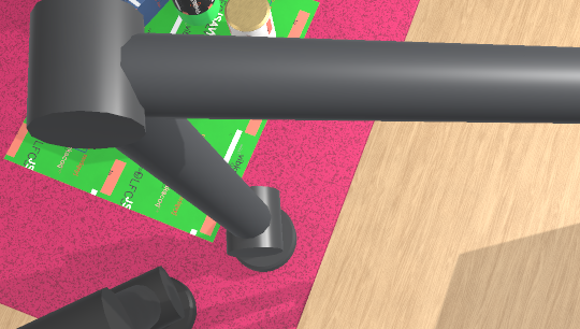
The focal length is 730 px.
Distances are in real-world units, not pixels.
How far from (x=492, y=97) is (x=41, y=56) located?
327 mm

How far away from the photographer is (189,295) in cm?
113.6

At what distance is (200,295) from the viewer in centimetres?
116.6

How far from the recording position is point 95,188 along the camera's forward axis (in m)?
1.231

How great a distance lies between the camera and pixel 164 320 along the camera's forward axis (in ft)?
3.368

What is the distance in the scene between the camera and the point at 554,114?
567 millimetres

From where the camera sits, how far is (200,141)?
0.700 metres

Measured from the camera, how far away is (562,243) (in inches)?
74.78

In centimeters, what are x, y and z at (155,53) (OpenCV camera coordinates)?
(-9.4, -7.8, 51.5)

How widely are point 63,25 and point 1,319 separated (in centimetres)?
166.5

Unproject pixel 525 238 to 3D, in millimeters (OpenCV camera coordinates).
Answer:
(629, 196, 1912)

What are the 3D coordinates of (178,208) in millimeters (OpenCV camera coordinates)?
(-183, 72, 1209)

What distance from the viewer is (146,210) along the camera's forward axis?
1.213 m

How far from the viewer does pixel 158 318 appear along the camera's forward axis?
101.4cm
